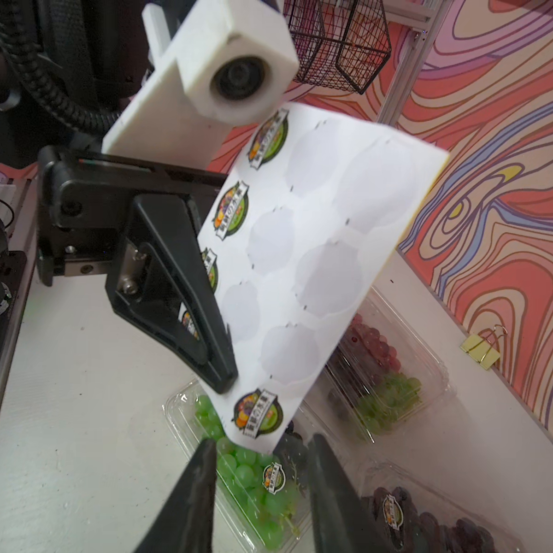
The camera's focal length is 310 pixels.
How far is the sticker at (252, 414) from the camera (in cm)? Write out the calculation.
Physical size ≈ 2.0 cm
Endpoints: (234, 422), (279, 404)
Size in the image = √((279 - 234)² + (422 - 404)²) = 48 px
Distance from the camera = focal length × physical size / size in the image = 310 × 2.0 / 48 = 12.9 cm
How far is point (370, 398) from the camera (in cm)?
38.4
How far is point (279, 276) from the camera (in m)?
0.110
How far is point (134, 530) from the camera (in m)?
0.296
